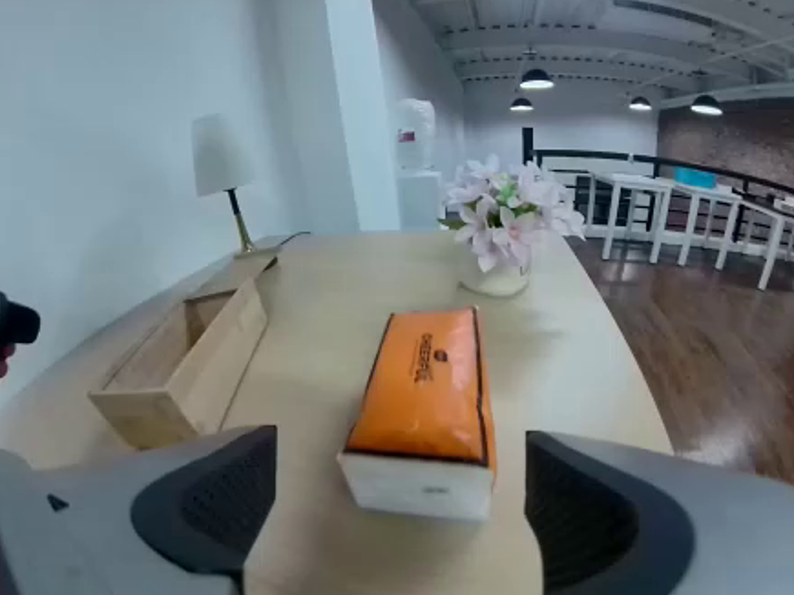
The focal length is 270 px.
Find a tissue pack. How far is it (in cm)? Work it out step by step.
Position in the image: (422, 411)
Endpoints: (360, 405), (490, 415)
Span in the image = √((490 − 360)² + (415 − 405)²) = 130 px
Actual span ≈ 7.7 cm
Distance from the camera = focal length × actual span ÷ span in the image = 270 × 7.7 ÷ 130 = 16.0 cm
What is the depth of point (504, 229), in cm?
32.7
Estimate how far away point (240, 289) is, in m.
0.334
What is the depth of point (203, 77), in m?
0.608
